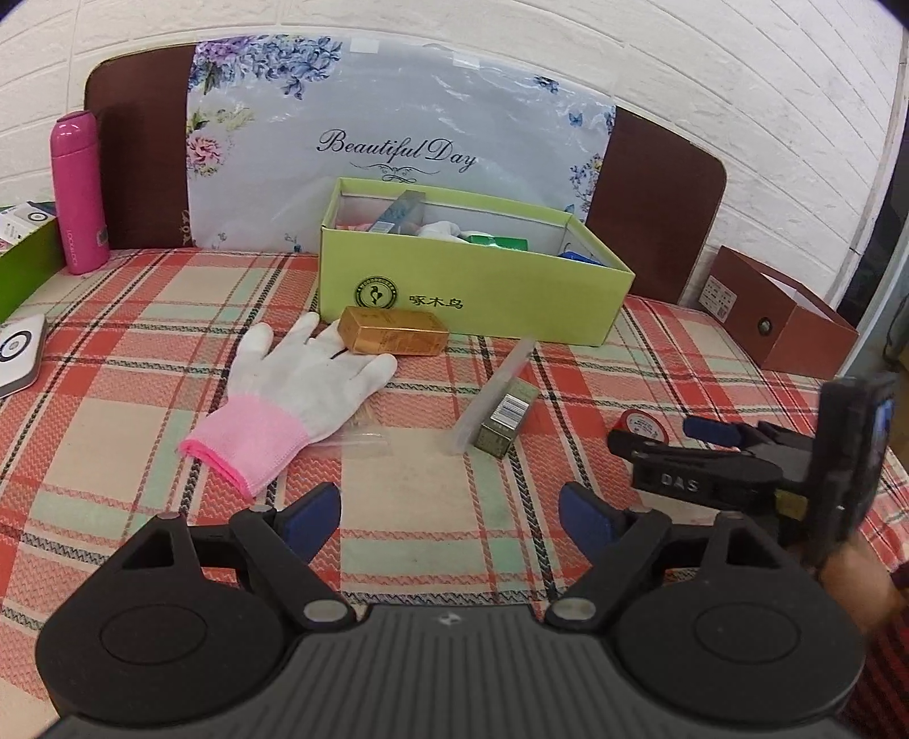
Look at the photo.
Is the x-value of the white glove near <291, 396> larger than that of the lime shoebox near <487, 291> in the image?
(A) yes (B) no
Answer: (B)
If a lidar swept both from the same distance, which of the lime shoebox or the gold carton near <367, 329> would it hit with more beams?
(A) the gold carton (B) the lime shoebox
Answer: (B)
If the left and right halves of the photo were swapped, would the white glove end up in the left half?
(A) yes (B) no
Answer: (B)
